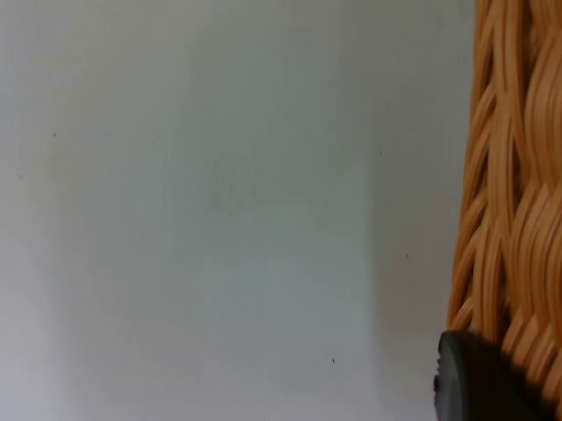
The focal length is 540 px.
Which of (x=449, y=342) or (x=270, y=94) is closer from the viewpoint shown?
(x=449, y=342)

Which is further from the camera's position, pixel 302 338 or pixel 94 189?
pixel 302 338

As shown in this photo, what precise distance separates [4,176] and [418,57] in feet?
0.640

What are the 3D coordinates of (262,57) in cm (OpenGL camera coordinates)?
(-0.9, 7.2, -23.9)

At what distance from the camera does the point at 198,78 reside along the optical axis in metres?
0.229

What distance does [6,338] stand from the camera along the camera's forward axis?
0.697 feet

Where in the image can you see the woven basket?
(513, 174)

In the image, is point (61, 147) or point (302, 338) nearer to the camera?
point (61, 147)

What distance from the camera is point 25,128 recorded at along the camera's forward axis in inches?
8.14

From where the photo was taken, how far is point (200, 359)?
0.244 metres

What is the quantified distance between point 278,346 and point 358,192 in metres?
0.085

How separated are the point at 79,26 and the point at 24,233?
83mm

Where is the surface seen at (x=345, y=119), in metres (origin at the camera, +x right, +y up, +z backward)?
(0.029, 0.048, -0.259)

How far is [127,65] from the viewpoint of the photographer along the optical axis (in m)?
0.218

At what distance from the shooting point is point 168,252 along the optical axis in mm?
233

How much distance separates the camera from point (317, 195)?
259 millimetres

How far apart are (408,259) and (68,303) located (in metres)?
0.167

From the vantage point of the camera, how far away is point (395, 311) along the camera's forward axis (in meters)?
0.285
